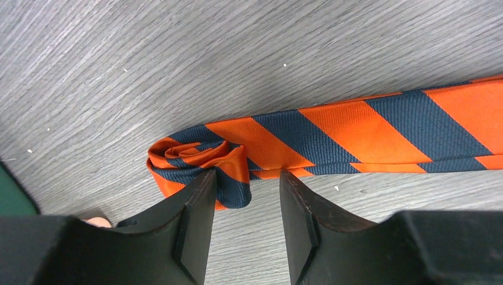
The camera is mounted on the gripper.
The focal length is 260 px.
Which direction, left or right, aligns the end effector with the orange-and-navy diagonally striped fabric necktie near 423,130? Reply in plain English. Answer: In this image, the orange-and-navy diagonally striped fabric necktie near 423,130 sits on the gripper's right.
